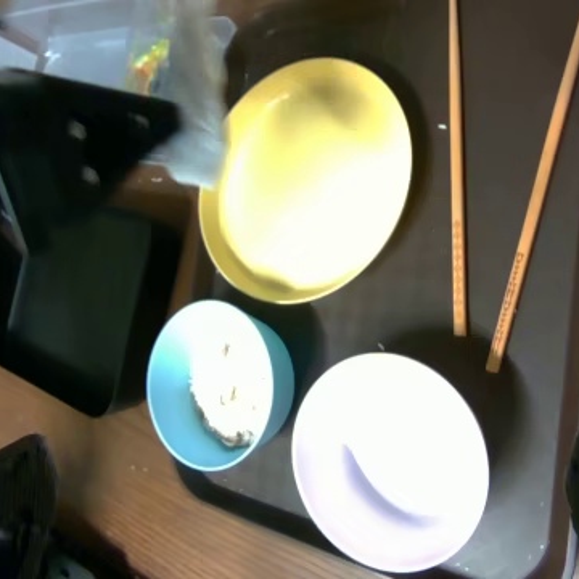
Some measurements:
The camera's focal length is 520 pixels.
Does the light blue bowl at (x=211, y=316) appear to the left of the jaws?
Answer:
Yes.
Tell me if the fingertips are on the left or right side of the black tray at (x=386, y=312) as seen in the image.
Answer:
Left.
